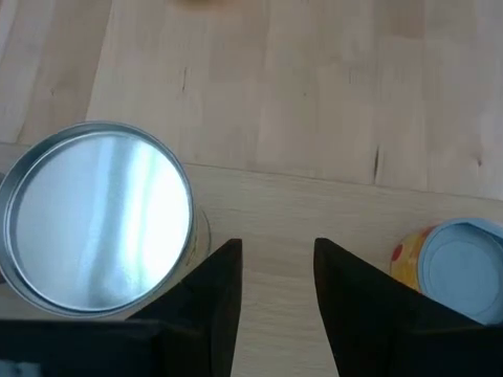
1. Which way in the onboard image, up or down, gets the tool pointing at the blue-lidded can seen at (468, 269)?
down
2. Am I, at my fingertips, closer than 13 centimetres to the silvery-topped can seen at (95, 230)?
yep
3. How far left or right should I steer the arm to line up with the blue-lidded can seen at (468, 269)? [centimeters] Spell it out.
right: twelve centimetres
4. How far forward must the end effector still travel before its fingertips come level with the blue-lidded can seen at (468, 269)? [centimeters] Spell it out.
seven centimetres
